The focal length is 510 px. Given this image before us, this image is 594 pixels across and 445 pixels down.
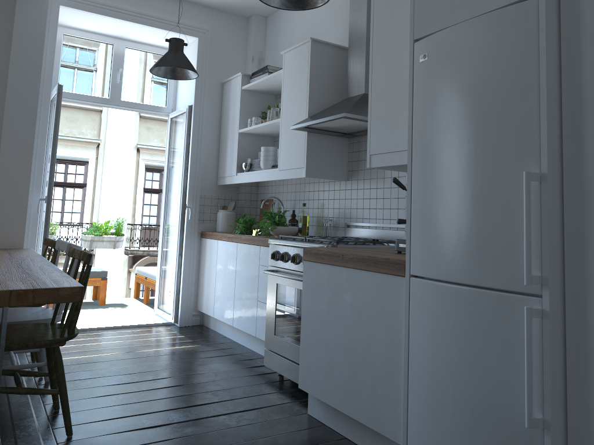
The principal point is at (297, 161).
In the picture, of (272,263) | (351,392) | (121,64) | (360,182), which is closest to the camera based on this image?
(351,392)

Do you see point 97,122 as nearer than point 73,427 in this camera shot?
No

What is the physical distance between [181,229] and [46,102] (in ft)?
5.18

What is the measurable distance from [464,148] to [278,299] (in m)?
1.86

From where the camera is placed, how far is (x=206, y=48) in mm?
5048

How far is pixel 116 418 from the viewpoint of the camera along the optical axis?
100 inches

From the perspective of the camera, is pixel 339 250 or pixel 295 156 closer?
pixel 339 250

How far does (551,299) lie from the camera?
5.21 ft

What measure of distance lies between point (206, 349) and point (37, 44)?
2.76 m

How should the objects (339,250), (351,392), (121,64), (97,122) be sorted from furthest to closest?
(97,122), (121,64), (339,250), (351,392)

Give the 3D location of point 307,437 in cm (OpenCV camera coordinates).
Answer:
(5, 131, 242)

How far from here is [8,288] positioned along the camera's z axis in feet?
6.43

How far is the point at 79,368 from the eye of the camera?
332cm

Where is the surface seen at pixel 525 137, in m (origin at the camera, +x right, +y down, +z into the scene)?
(0.76, -0.08, 1.70)

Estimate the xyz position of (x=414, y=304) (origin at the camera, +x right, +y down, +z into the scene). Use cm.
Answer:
(47, 57, 205)

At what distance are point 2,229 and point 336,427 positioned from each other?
2.88 m

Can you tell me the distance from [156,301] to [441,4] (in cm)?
409

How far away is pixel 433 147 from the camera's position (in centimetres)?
202

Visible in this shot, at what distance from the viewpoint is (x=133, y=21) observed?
468 centimetres

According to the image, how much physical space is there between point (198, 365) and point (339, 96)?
218 centimetres

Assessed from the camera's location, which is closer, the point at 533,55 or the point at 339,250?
the point at 533,55

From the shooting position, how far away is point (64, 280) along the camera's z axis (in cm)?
222

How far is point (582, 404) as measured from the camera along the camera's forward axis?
1.54 meters
